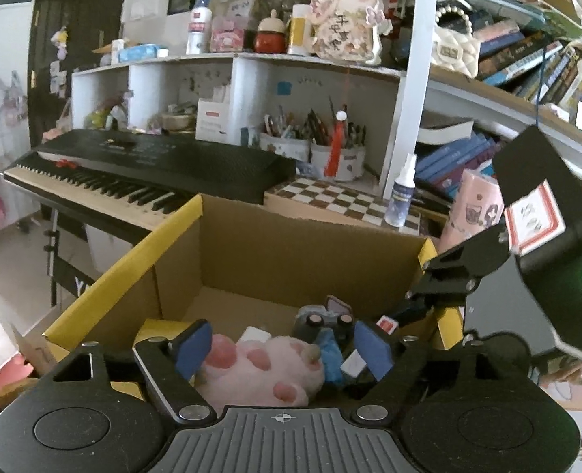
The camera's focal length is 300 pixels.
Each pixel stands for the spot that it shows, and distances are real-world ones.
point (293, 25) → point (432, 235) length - 52.9 cm
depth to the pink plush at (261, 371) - 17.7 cm
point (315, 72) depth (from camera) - 79.2 cm
